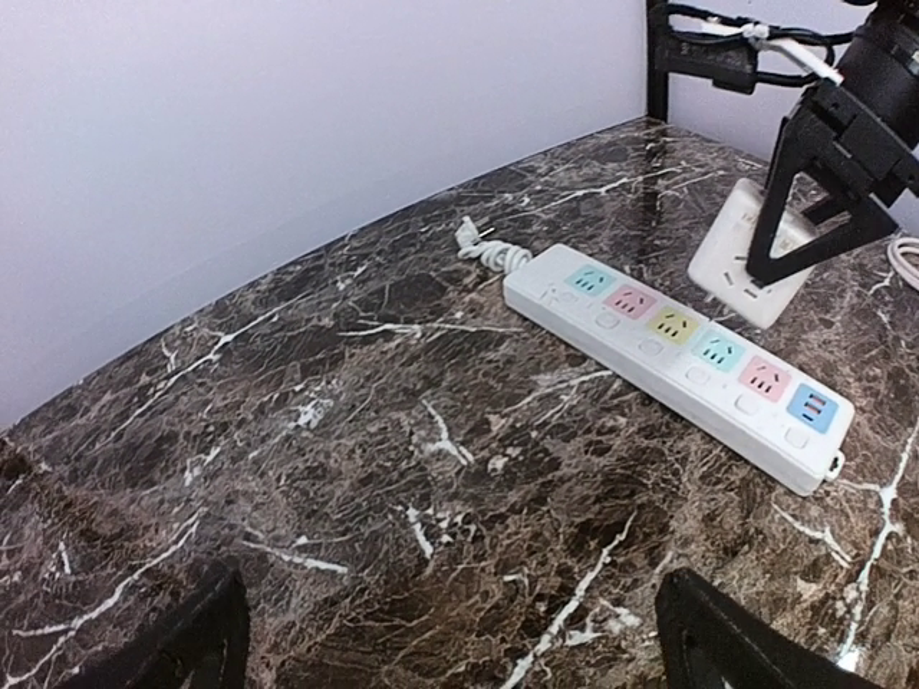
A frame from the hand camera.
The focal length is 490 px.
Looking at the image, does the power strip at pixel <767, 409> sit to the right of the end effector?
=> yes
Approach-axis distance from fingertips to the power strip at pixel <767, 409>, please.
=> approximately 17.8 cm
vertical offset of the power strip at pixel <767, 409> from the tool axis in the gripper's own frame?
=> down 6.6 cm
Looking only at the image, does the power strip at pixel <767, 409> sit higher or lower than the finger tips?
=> higher
